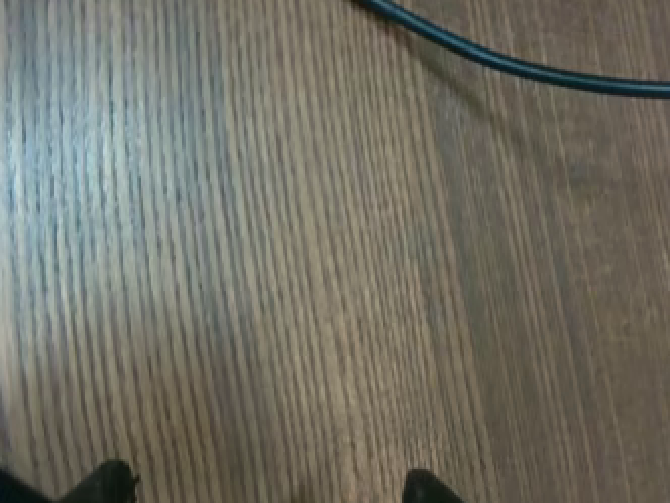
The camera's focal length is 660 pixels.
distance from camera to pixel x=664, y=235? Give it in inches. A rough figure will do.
8 in.
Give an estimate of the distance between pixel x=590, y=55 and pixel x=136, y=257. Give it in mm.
135 mm.
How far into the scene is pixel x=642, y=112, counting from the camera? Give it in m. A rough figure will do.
0.19 m.
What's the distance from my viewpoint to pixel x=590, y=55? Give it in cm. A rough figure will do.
19 cm.
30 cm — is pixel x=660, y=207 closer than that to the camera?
Yes.
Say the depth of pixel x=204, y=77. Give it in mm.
143 mm.
